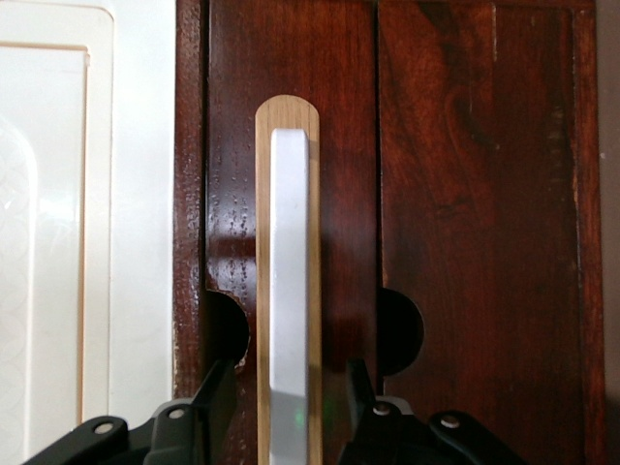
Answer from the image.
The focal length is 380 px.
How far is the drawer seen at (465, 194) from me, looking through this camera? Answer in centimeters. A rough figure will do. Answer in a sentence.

The depth of the drawer seen at (465, 194) is 18 centimetres.

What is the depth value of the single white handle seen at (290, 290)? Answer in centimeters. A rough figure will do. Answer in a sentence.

The single white handle seen at (290, 290) lies at roughly 14 centimetres from the camera.

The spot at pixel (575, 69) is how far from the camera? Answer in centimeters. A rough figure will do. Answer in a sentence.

The distance between the lens and the spot at pixel (575, 69) is 18 centimetres.

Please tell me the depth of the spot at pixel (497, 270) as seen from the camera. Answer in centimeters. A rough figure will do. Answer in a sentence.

The image puts the spot at pixel (497, 270) at a depth of 18 centimetres.

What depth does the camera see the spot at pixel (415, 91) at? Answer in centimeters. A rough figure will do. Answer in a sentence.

Relative to the camera, the spot at pixel (415, 91) sits at a depth of 17 centimetres.

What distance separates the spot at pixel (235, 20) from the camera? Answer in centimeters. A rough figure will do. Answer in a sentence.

The distance between the lens and the spot at pixel (235, 20) is 17 centimetres.

